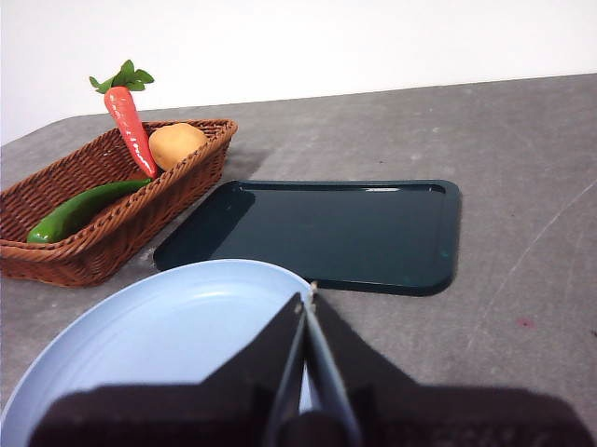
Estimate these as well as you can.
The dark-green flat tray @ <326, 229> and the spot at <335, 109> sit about 35.9 centimetres from each other.
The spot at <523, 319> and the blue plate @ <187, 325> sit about 23.4 centimetres from each other.
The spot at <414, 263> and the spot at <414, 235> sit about 3.9 centimetres from each other.
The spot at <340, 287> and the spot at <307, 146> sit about 30.0 centimetres from each other.
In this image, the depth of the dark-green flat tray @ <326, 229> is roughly 38.9 centimetres.
